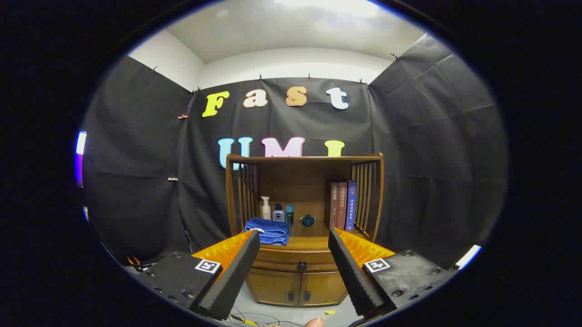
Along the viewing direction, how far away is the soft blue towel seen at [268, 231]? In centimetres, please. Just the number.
52.8
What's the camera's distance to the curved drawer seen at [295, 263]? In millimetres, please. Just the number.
446
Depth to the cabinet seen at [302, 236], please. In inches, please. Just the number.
23.0
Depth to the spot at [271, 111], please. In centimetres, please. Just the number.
112.2
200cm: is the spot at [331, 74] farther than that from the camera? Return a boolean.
false
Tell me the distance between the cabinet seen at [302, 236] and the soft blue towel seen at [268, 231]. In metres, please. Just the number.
0.155
